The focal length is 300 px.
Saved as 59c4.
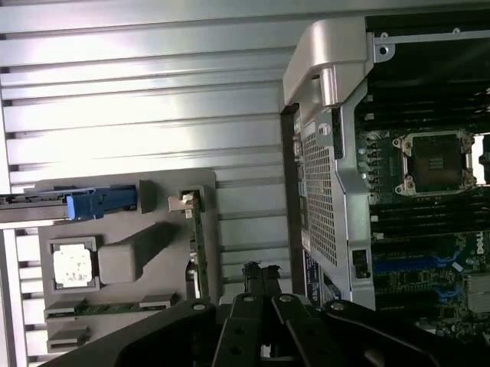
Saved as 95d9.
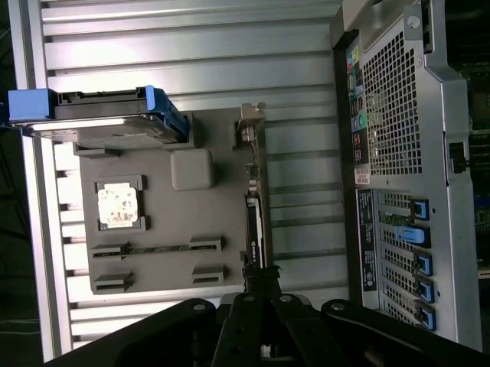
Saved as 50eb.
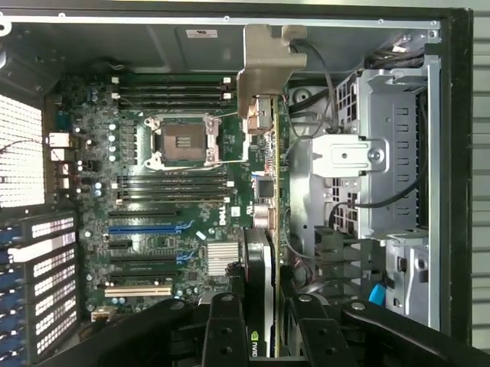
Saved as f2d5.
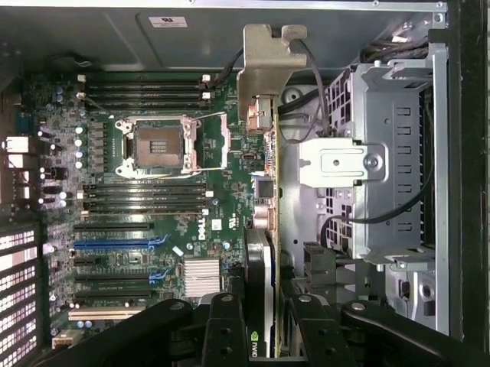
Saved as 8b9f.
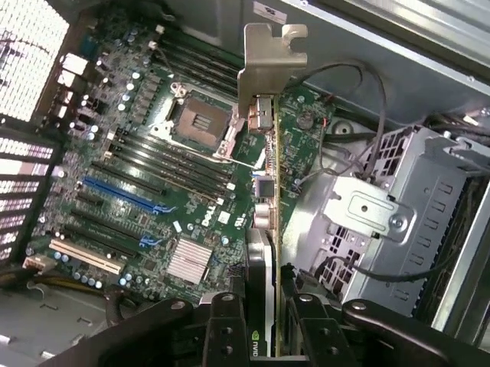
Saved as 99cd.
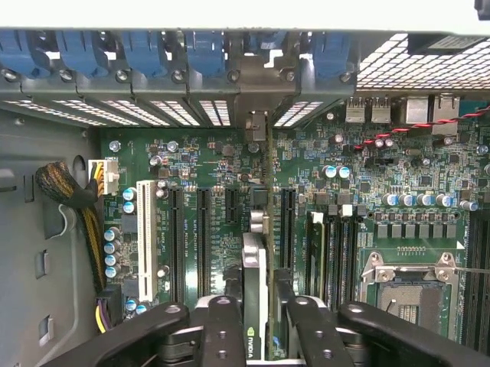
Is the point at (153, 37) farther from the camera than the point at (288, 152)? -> no
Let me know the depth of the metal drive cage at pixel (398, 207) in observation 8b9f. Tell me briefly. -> Close to 0.292 metres.
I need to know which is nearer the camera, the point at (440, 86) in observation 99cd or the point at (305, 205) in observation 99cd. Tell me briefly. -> The point at (440, 86) in observation 99cd, it seems.
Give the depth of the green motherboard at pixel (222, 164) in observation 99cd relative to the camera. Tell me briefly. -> Roughly 0.219 metres from the viewpoint.
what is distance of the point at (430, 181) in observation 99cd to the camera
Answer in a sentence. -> That's 0.222 metres.
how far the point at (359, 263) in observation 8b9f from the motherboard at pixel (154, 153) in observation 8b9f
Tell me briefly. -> ~0.256 metres
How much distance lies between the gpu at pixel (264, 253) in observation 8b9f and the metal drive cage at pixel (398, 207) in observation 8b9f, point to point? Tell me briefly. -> Straight line: 0.211 metres.
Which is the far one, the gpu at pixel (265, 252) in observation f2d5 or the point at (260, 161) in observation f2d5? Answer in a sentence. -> The point at (260, 161) in observation f2d5 is farther.
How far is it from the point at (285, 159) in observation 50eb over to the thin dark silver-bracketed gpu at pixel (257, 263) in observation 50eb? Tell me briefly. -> approx 0.295 metres
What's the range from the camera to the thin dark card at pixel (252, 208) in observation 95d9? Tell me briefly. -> 0.279 metres.
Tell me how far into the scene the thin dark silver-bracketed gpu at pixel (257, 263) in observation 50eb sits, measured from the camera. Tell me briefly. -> 0.135 metres, roughly.
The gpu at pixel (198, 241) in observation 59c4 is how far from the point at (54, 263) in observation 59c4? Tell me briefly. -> Straight line: 0.189 metres.
